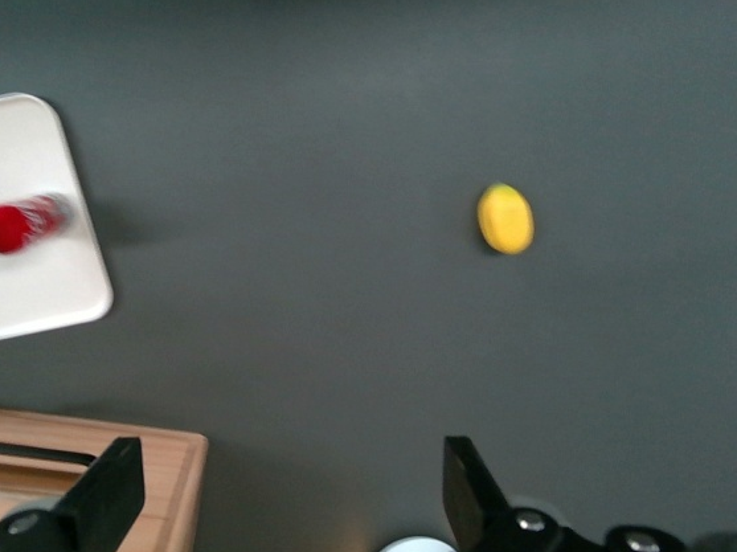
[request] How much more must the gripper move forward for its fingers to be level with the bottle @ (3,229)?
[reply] 31.5 centimetres.
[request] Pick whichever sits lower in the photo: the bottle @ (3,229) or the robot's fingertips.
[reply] The robot's fingertips.
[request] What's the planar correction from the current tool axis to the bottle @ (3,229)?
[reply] 28.1 centimetres to the left, 5.1 centimetres up.
